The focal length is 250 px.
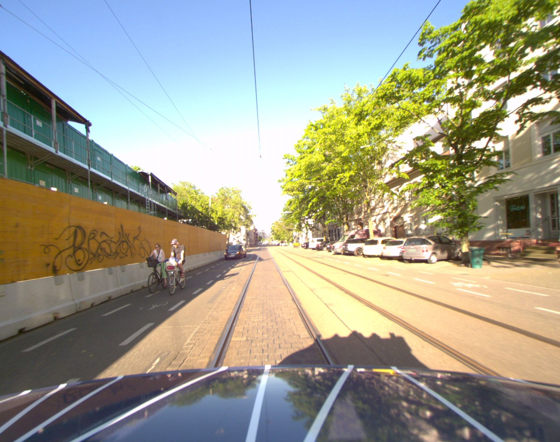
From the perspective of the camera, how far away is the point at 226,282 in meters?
10.3

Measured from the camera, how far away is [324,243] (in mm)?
38012

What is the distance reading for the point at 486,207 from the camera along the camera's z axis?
16431 millimetres

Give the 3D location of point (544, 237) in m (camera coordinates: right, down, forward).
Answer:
(13.94, 0.94, 13.61)

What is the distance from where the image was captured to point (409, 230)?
984 inches

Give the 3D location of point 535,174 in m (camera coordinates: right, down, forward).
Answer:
(13.25, -2.33, 13.68)

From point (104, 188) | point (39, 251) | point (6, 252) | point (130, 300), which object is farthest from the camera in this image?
point (104, 188)

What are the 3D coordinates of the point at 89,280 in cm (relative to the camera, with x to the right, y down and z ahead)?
(-537, 169, 651)

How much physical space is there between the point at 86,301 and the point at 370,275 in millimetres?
10514

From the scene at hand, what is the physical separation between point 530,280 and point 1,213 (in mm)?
14891

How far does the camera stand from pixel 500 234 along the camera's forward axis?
15716 mm

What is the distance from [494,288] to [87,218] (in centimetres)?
1249

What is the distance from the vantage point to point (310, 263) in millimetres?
17510

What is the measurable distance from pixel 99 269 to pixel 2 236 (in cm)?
293

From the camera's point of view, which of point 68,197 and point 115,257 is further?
point 68,197

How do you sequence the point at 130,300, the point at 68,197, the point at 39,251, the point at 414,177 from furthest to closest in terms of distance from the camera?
the point at 414,177
the point at 68,197
the point at 130,300
the point at 39,251

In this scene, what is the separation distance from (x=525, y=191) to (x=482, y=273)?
688cm

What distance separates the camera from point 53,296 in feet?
17.3

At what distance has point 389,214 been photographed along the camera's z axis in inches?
1124

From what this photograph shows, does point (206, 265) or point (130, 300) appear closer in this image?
point (130, 300)

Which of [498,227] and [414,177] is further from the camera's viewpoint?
[414,177]

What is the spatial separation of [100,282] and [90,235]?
4.78ft

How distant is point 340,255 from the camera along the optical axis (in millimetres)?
26101
